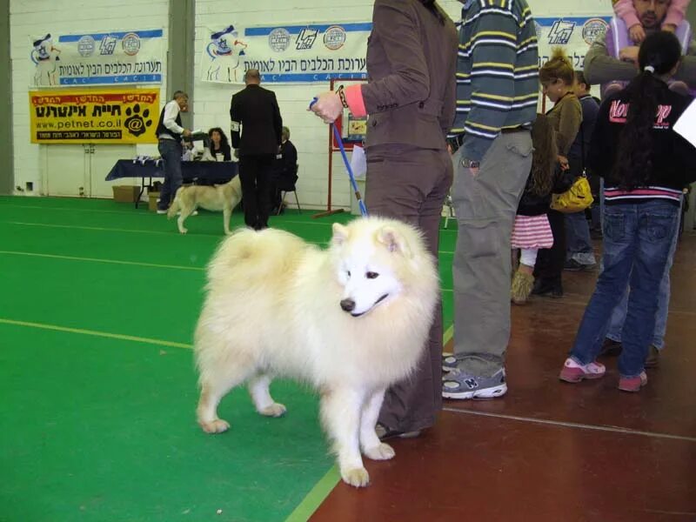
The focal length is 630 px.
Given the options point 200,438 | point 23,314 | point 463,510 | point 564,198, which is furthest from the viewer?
point 564,198

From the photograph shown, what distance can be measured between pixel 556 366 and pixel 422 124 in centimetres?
186

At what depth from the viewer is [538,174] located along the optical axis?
479 cm

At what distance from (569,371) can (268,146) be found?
5220 millimetres

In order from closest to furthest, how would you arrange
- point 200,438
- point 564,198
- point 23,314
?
point 200,438
point 23,314
point 564,198

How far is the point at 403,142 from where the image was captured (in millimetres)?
2328

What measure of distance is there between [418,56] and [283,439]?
1.55 m

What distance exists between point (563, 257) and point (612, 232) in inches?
88.6

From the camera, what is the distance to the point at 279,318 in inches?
92.6

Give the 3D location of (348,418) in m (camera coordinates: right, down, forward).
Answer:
(0.00, 0.54, 2.15)

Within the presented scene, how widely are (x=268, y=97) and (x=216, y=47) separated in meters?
5.22

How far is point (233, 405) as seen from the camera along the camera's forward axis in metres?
2.87

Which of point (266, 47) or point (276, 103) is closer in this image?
point (276, 103)

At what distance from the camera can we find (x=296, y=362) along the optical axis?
232 cm

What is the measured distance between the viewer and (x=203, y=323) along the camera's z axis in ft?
8.36

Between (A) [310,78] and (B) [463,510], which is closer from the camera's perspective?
(B) [463,510]

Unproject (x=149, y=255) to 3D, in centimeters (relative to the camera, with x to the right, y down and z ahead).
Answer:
(-208, -6, 657)

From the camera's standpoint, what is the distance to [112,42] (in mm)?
13148

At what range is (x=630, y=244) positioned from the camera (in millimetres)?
3008

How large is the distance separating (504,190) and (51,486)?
2.14 meters

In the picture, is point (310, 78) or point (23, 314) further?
point (310, 78)

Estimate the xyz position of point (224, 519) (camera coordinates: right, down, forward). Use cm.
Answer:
(-38, 79, 192)

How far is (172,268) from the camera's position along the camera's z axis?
5.86 m
